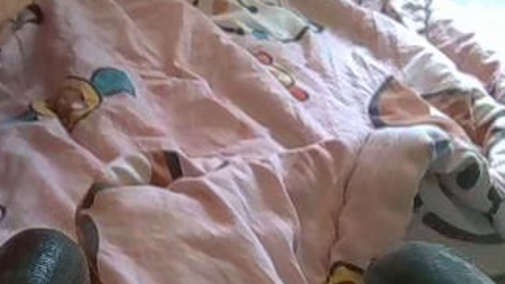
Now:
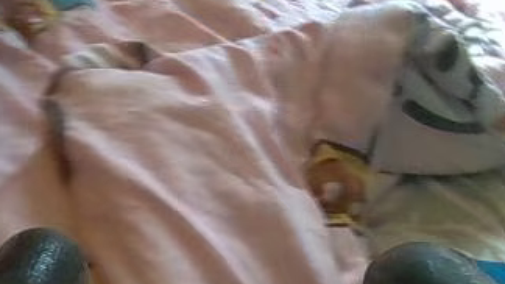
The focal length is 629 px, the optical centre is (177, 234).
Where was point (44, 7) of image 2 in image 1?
[86, 92]
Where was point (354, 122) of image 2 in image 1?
[372, 246]
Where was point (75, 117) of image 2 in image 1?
[107, 239]
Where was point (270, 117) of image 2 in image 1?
[291, 239]
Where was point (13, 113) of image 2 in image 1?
[50, 208]
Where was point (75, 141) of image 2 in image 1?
[106, 265]
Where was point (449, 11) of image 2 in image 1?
[481, 96]
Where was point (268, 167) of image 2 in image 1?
out of view
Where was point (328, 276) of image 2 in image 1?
out of view
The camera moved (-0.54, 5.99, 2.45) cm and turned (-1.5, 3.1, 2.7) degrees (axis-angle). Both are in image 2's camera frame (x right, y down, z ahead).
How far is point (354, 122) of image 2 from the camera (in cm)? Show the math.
Same point in image 1: (372, 246)
Lens distortion: small
With the camera's turn undone = (372, 246) rotated by (1.5, -3.1, -2.7) degrees = (335, 221)
Shift in y = 221 − 122 = 99 px
Pixels from centre = 221 − 234 = -13 px
Depth = (focal length × move down − pixels from centre × move ahead) ÷ shift = (629 × 5.99 − (-13) × 2.45) ÷ 99 = (3767.71 − (-31.85)) ÷ 99 = 3799.56 ÷ 99 = 38.4 cm
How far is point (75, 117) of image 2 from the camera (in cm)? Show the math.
Same point in image 1: (107, 239)
Lens distortion: small
With the camera's turn undone = (107, 239) rotated by (1.5, -3.1, -2.7) degrees = (72, 227)
Shift in y = 227 − 117 = 110 px
Pixels from centre = 227 − 234 = -7 px
Depth = (focal length × move down − pixels from centre × move ahead) ÷ shift = (629 × 5.99 − (-7) × 2.45) ÷ 110 = (3767.71 − (-17.15)) ÷ 110 = 3784.86 ÷ 110 = 34.4 cm
